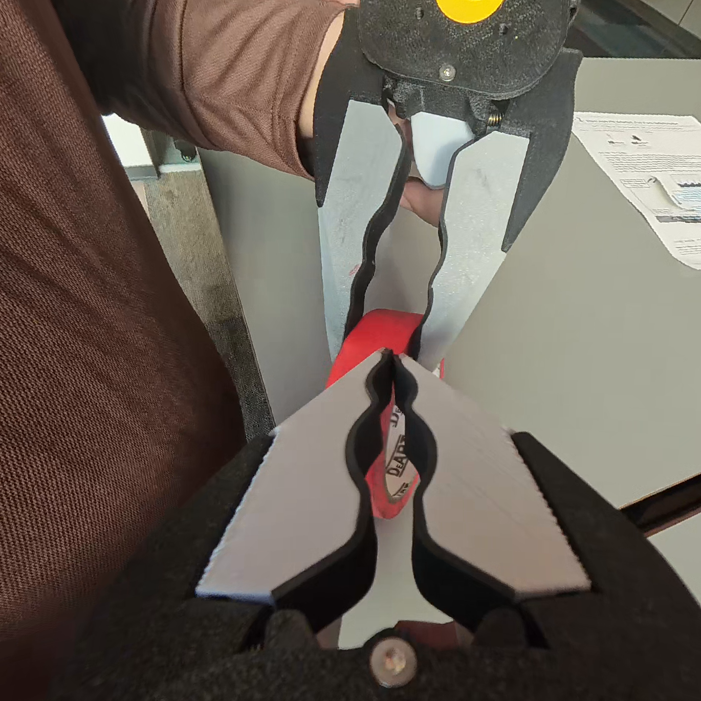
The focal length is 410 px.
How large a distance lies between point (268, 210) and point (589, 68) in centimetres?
55.8

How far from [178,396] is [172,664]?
6.27 inches

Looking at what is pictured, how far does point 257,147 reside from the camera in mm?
304

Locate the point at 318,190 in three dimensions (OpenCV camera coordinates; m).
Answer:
(-0.010, -0.060, 0.171)

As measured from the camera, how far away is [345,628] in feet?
0.591

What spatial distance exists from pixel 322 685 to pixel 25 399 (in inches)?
5.11

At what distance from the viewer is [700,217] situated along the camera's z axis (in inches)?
16.05

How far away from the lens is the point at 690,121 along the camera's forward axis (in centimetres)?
53.9

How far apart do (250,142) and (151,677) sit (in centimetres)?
31.0

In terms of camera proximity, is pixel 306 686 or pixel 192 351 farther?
pixel 192 351

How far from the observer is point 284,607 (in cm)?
6.0

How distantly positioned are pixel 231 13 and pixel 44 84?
0.152m

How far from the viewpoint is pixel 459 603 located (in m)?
0.064

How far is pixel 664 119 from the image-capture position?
533 millimetres

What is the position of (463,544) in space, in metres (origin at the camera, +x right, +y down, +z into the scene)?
(0.020, 0.034, 0.066)

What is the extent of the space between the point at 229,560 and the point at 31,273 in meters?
0.123

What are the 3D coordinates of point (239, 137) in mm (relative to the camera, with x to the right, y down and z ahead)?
(-70, -137, 305)

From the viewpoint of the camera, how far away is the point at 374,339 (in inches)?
6.38

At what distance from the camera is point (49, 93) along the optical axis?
0.170 metres
